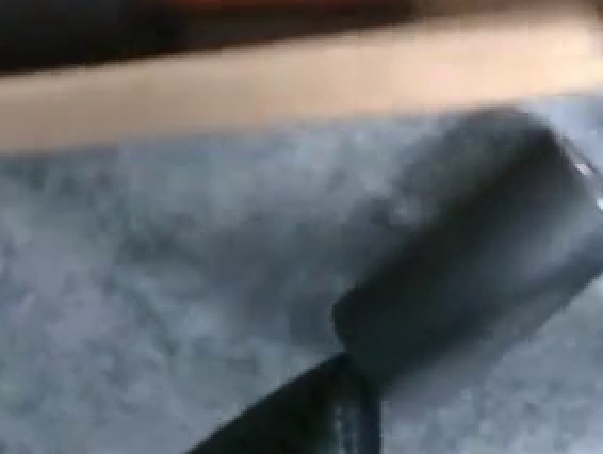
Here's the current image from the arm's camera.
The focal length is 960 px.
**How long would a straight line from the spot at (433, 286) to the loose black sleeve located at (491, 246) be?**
0.9 centimeters

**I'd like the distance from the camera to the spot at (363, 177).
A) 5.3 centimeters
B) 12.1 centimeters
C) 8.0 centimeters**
B

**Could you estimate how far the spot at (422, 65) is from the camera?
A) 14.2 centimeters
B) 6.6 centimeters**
B

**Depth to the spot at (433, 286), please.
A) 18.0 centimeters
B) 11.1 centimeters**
B

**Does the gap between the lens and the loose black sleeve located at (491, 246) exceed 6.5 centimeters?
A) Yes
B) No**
A

